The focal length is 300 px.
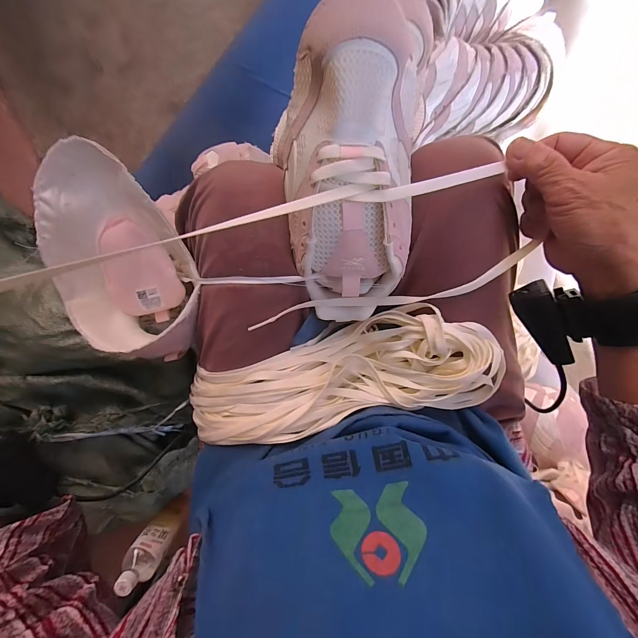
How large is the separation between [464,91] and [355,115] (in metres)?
0.483

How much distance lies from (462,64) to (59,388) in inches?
35.25

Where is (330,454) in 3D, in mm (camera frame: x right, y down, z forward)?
(9, 112, 250)

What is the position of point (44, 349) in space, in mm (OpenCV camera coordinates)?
(-453, 50, 497)

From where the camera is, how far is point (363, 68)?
18.5cm

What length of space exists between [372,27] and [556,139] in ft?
0.509

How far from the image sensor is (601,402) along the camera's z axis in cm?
23.3

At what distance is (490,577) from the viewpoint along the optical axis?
176 mm

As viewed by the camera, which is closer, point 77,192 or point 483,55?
point 77,192

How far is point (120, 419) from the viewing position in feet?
1.873

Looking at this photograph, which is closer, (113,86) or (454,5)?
(454,5)

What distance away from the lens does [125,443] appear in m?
0.591

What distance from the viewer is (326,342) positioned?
1.021ft

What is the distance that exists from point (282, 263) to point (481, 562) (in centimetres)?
25.1

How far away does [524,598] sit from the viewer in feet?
0.532

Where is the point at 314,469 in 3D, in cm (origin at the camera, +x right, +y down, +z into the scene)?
(-0.4, 12.3, 24.7)

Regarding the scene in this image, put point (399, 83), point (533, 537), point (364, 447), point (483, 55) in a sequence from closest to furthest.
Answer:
point (533, 537), point (399, 83), point (364, 447), point (483, 55)

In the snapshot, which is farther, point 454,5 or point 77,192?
point 454,5

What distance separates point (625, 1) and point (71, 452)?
64.49 inches

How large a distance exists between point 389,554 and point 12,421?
657 mm

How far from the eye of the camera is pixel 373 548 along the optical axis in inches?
7.90

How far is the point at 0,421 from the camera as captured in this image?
50.2 centimetres

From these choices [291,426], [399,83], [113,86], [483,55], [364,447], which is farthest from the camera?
[113,86]
